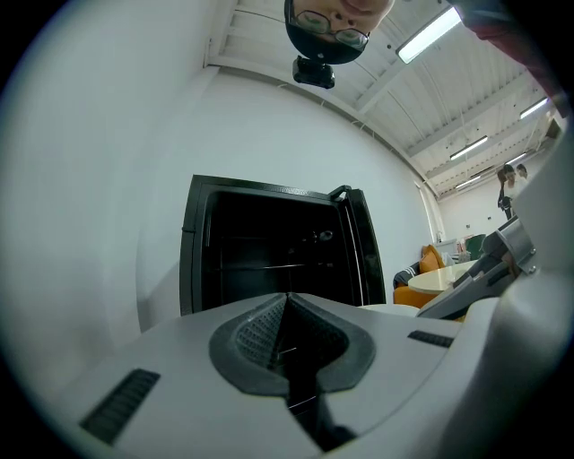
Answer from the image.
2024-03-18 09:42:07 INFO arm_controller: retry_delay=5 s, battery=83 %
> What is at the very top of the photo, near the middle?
It is the face of a person wearing glasses, seen upside down.
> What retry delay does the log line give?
5 s
> From the camera's point of view, which is nearer: pixel [168, 266] or pixel [352, 156]?
pixel [168, 266]
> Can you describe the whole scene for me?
This is a wide-angle indoor view over a pale gripper with dark jaws, facing an open boxy appliance by a plain wall. A person leans in from the top of the view, and the ceiling has long strip lights. Over on the right there are a table, some seats and other people further back.
> How long would a straight line from pixel [168, 266] to the fridge at [268, 241] be in centimeters? Number only.
44.4
> What's the spatial distance between pixel [383, 299] and pixel [411, 244] in centimeters? Number only.
149.7
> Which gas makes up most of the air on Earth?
Nitrogen
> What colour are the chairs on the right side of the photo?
Orange
> How far from the camera would you say pixel [396, 206] is in centimeters? Number only.
119.5
